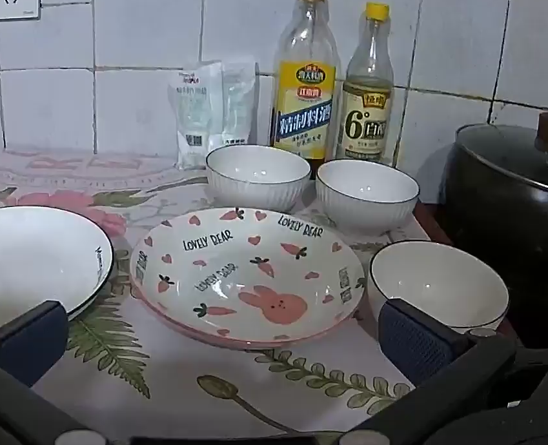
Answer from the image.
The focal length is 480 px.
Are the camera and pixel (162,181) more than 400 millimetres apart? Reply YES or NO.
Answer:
YES
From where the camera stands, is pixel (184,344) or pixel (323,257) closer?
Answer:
pixel (184,344)
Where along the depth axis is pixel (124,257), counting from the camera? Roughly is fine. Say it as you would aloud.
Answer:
four hundred fifty millimetres
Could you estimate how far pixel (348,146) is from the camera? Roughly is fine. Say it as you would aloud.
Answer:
six hundred fifty millimetres
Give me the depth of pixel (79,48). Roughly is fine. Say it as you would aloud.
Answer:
six hundred one millimetres
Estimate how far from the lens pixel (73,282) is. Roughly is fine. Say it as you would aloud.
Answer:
three hundred ninety-one millimetres
